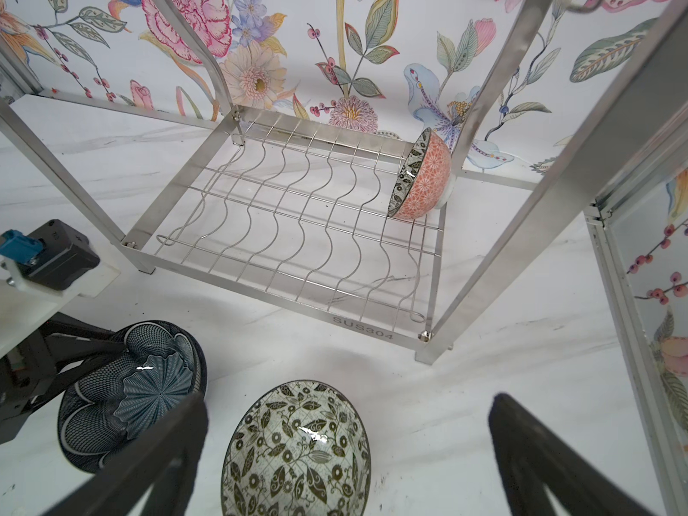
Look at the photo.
What's the distance from my viewpoint to point <116, 446>? Use a full sentence. Judging by eye, point <116, 446> is 10.3 inches from the camera.
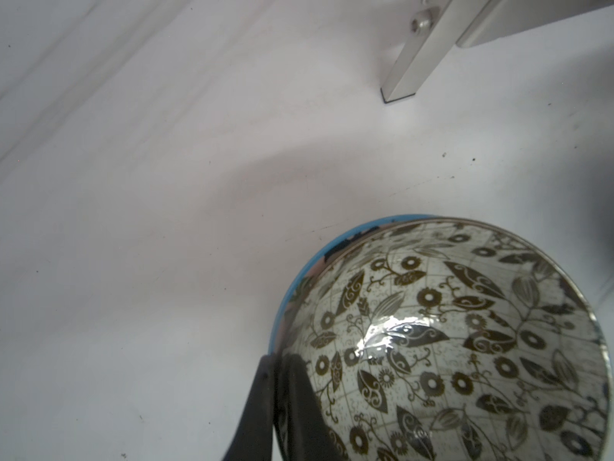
What's the distance from my viewpoint to point <255, 379>? Use a full sentence. Judging by eye, point <255, 379> is 3.2 inches from the camera.
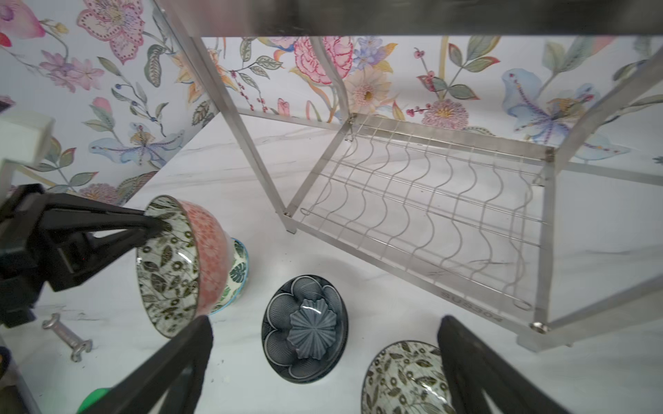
What's the distance from my viewpoint to point <424, 248>? Use a full sentence. Judging by eye, point <424, 248> is 15.2 inches from the camera.
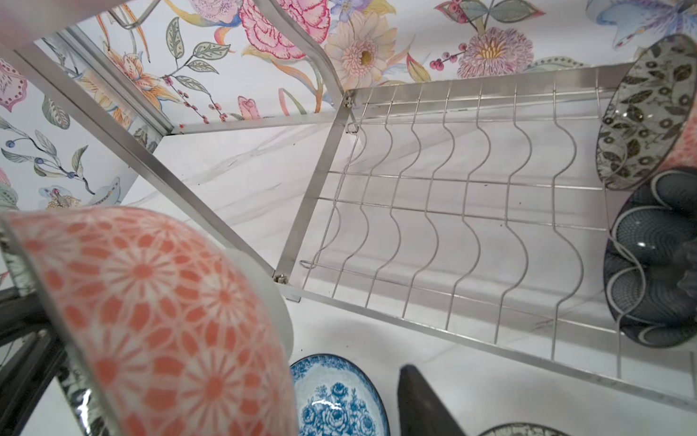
What's the distance from my viewpoint to point <392, 272>? Use a full sentence. Judging by eye, point <392, 272> is 14.8 inches from the camera.
